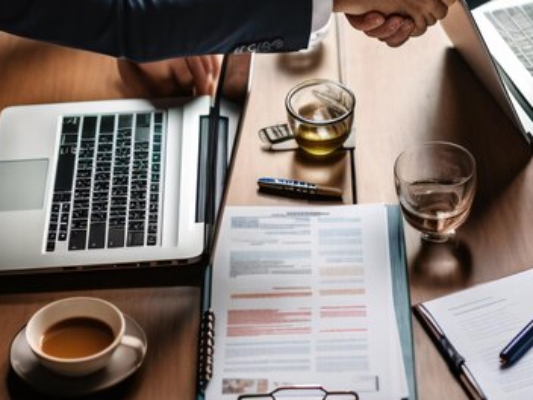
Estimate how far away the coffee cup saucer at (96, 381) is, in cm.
128.0
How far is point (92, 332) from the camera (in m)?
1.316
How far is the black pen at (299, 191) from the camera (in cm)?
154.4
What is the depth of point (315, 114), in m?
1.630
